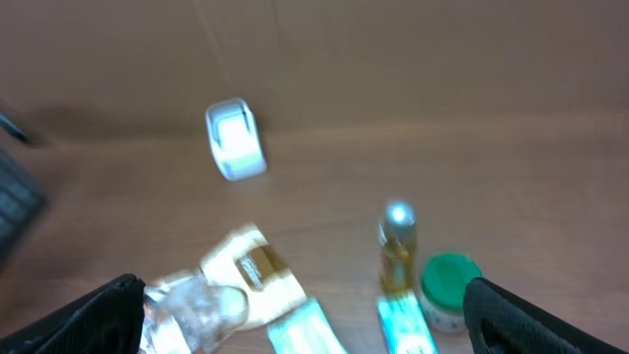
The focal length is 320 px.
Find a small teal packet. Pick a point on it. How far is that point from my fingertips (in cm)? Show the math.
Where the fingertips would meet: pixel (311, 292), depth ≈ 9.5 cm
Small teal packet: pixel (405, 327), depth ≈ 37.7 cm
Ahead = object depth - fingertip depth = 37.7 - 9.5 = 28.2 cm
Right of the fingertips ≈ 11.2 cm
Down from the fingertips ≈ 14.6 cm
Straight-line distance = √(ahead² + right² + down²) = √(28.2² + 11.2² + 14.6²) = 33.7 cm
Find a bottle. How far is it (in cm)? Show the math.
Position in the image: (398, 236)
Opposite edges: (381, 247), (416, 247)
Apparent span = 416 - 381 = 35 px
Real span ≈ 3.9 cm
Distance from the camera = focal length × real span / apparent span = 320 × 3.9 / 35 = 35.7 cm
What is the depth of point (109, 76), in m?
0.704
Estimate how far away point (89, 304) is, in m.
0.073
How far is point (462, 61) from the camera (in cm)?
56.8
